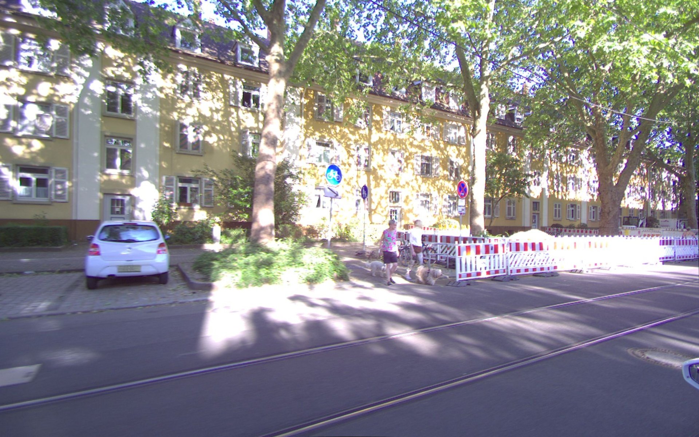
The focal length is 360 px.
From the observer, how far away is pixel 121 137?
1941cm

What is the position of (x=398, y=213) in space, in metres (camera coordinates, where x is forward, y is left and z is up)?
(27.49, -3.51, 0.52)

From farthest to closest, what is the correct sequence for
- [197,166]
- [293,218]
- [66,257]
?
[293,218] > [197,166] > [66,257]

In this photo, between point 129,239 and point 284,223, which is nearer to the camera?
point 129,239

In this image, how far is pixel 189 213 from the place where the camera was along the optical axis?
20229mm

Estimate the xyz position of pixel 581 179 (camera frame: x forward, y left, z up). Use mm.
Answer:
(40585, -25931, 4548)

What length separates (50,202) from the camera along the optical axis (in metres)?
17.1

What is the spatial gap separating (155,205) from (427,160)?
19.6 meters

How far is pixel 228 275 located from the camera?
8.13 meters

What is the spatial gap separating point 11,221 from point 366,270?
1384cm

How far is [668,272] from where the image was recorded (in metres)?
11.1

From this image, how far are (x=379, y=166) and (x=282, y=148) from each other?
7.38 metres

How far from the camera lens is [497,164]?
1143 inches

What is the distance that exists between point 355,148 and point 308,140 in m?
3.63

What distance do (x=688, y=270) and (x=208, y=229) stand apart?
19.2 m

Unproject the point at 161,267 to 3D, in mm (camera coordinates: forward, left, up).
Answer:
(8306, 4412, -1032)

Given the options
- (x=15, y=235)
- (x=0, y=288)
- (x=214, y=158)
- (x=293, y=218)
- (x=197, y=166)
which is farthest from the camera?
(x=293, y=218)

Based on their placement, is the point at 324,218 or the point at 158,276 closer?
the point at 158,276

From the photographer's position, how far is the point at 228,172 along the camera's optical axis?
840 inches

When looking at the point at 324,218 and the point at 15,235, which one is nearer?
the point at 15,235

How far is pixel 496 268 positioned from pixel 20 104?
21.5 metres

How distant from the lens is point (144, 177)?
745 inches

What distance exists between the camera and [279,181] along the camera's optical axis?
19664 mm
